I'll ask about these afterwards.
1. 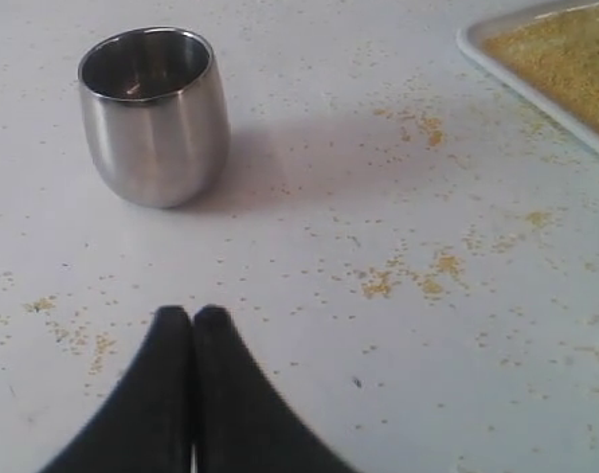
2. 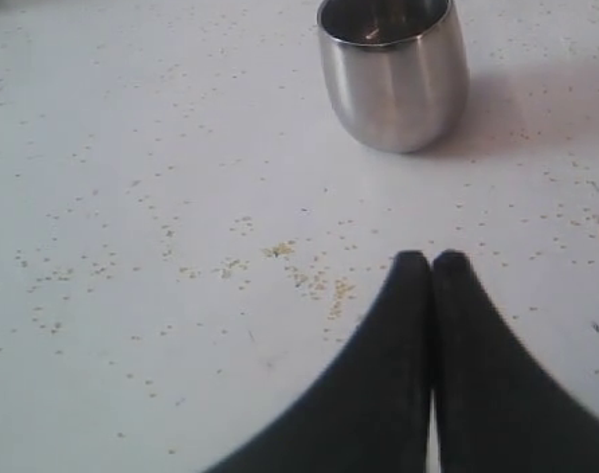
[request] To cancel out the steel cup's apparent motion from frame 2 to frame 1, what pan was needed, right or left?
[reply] left
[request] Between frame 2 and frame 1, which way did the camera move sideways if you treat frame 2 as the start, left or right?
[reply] right
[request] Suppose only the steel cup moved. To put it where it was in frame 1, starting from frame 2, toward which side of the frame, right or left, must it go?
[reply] left
